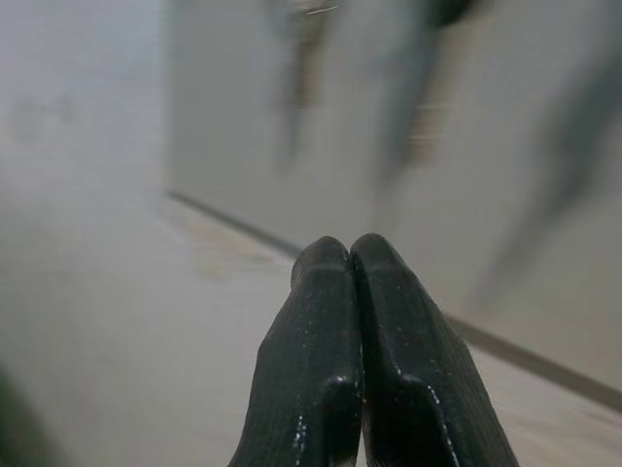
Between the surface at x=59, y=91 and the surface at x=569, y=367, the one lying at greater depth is the surface at x=59, y=91.
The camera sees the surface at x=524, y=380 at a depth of 6.0 inches.
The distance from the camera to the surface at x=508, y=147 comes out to 5.1 inches.
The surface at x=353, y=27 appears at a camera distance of 5.9 inches.
